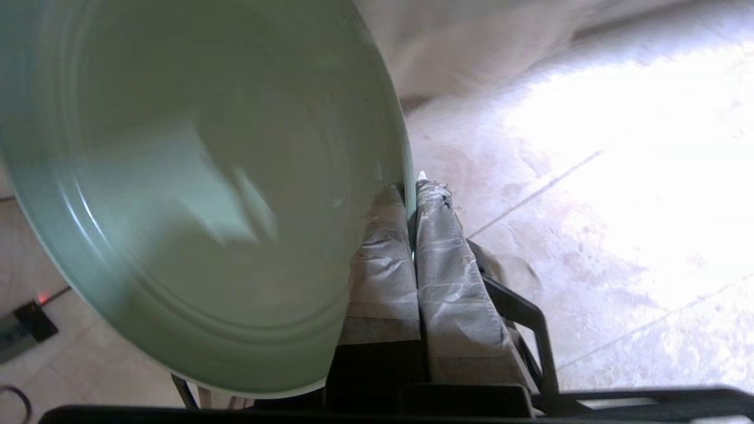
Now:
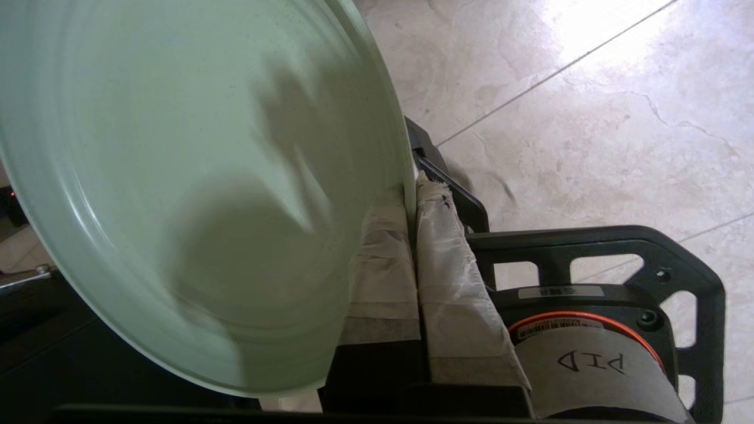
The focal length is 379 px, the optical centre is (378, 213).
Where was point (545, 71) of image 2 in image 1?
[562, 170]
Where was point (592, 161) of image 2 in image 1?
[609, 241]
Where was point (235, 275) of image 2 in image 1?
out of view
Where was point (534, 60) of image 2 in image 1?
[551, 162]
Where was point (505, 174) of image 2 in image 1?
[533, 257]
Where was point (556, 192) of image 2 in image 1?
[581, 269]
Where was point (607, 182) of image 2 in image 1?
[624, 257]
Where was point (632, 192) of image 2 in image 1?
[647, 264]
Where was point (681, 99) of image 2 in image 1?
[678, 187]
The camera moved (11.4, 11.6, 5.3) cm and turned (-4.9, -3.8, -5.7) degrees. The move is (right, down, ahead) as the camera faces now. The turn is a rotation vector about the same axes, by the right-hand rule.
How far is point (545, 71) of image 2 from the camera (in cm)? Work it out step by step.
Match in image 1: (562, 170)
Lens distortion: small
Without the rotation = (562, 170) rotated by (4.9, 3.8, 5.7) degrees = (602, 155)
Disparity in y = 155 - 71 = 84 px
Pixels from centre = 155 - 213 = -58 px
Depth = (focal length · move down - pixels from centre · move ahead) / disparity = (379 · 11.6 - (-58) · 5.3) / 84 = (4396.4 - (-307.4)) / 84 = 4703.8 / 84 = 56.0 cm
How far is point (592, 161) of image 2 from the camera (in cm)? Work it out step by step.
Match in image 1: (609, 241)
Lens distortion: small
Without the rotation = (609, 241) rotated by (4.9, 3.8, 5.7) degrees = (641, 234)
Disparity in y = 234 - 161 = 73 px
Pixels from centre = 234 - 213 = 21 px
Depth = (focal length · move down - pixels from centre · move ahead) / disparity = (379 · 11.6 - 21 · 5.3) / 73 = (4396.4 - 111.3) / 73 = 4285.1 / 73 = 58.7 cm
